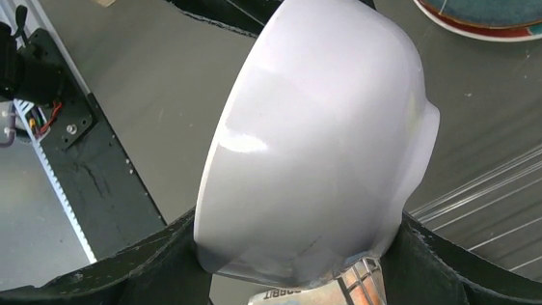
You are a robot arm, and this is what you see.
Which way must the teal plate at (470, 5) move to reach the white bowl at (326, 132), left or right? left
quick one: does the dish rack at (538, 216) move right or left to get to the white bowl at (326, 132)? left
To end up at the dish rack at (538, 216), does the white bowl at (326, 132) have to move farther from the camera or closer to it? farther
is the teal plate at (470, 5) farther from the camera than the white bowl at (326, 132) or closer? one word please farther
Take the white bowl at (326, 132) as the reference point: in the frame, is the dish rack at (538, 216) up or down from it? down
